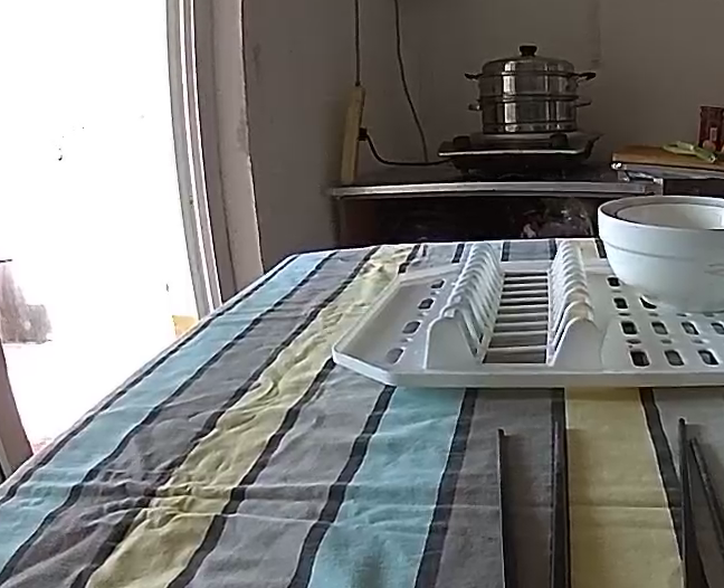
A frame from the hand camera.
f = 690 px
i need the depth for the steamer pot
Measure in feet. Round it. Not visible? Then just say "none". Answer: Approx. 5 ft
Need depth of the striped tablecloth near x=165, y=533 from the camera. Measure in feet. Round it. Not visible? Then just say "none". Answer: Approx. 1 ft
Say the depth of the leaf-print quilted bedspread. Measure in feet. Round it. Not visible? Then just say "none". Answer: none
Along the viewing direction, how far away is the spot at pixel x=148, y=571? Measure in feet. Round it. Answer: Approx. 1 ft
